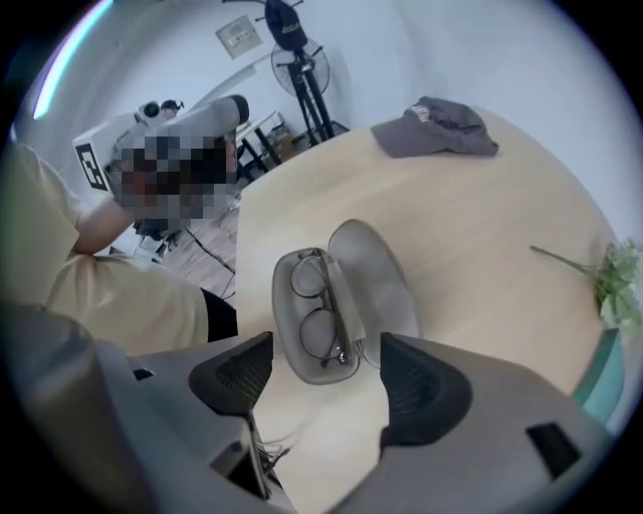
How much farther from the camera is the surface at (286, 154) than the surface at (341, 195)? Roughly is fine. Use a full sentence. Behind the surface at (341, 195), at a greater camera distance, sits the surface at (286, 154), by 185 cm.
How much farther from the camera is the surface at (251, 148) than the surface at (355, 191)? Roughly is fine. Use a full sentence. Behind the surface at (355, 191), at a greater camera distance, sits the surface at (251, 148), by 173 cm.
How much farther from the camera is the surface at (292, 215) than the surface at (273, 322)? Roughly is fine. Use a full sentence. Behind the surface at (273, 322), at a greater camera distance, sits the surface at (292, 215), by 8 cm.
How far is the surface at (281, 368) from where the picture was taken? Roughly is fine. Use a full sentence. In this image, the depth of the surface at (281, 368) is roughly 19 cm.
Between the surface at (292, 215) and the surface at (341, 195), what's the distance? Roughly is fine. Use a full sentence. Measured point to point, the surface at (292, 215) and the surface at (341, 195) are 11 cm apart.
